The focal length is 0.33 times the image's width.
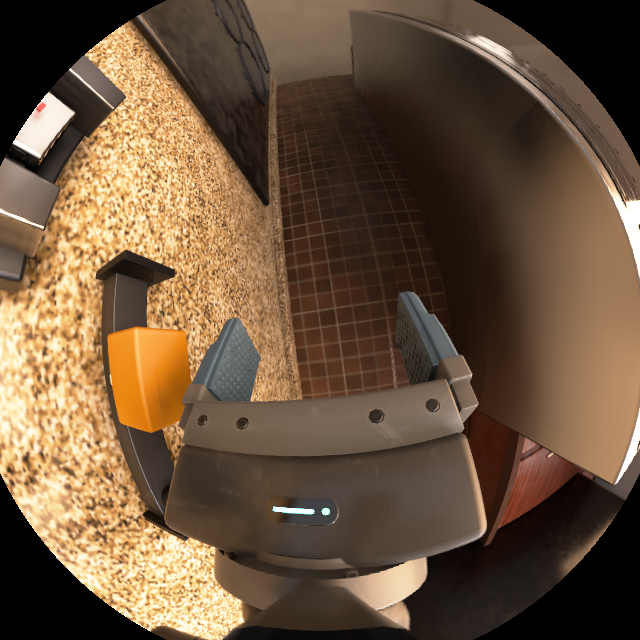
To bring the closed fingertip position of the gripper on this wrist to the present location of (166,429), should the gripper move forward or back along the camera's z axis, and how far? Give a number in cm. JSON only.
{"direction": "forward", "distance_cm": 3.9}

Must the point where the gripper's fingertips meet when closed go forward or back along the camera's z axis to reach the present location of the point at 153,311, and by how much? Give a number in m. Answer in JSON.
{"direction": "forward", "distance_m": 0.056}

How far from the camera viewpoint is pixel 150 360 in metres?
0.108

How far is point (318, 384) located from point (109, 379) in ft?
2.237

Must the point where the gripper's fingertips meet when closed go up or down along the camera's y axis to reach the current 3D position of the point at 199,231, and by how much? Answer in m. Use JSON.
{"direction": "up", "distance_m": 0.147}

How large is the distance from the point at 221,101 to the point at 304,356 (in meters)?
0.815

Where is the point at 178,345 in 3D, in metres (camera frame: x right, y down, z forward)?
(-0.109, 0.020, 0.139)

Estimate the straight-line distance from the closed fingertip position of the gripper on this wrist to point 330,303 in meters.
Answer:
0.637

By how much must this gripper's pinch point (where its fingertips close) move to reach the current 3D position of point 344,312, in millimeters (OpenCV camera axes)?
(86, -32, 624)

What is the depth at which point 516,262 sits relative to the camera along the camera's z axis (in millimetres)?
272

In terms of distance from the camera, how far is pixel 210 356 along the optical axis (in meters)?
0.100

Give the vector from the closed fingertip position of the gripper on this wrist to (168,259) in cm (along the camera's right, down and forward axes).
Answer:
(-19.2, -8.2, 8.4)

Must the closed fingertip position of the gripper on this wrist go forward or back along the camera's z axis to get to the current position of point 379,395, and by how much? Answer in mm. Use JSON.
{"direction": "back", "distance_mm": 69}

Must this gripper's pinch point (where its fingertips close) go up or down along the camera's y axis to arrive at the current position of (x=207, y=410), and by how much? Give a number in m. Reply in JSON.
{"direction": "down", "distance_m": 0.028}

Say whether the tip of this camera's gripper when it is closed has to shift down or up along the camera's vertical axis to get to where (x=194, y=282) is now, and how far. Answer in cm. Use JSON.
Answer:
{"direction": "up", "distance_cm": 6.0}

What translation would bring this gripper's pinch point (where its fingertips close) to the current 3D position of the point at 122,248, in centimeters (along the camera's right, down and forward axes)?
(-20.0, -7.8, 1.1)

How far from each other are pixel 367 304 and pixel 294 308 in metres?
0.265

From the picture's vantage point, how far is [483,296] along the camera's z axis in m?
0.411

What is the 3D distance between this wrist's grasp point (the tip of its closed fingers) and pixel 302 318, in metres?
0.645

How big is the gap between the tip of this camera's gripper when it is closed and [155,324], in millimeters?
192
